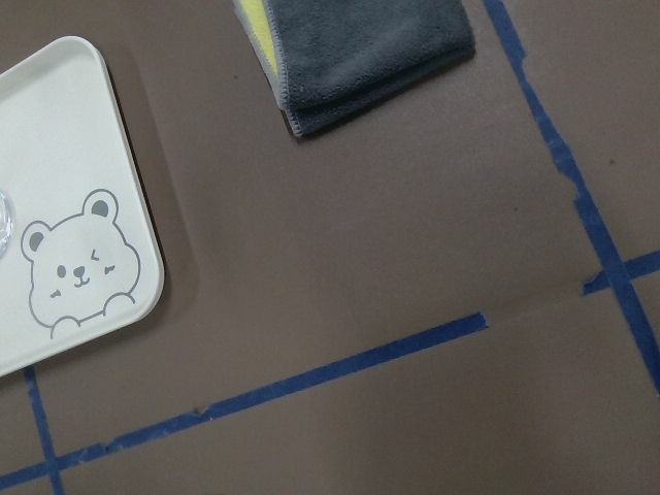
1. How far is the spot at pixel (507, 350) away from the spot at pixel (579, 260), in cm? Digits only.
6.2
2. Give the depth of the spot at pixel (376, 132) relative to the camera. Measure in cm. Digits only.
29.7
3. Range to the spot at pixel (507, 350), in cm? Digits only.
26.6
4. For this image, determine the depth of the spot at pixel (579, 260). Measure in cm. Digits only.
25.9
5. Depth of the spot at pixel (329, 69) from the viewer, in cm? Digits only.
29.1
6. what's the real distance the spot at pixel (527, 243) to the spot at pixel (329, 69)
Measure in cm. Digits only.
15.6
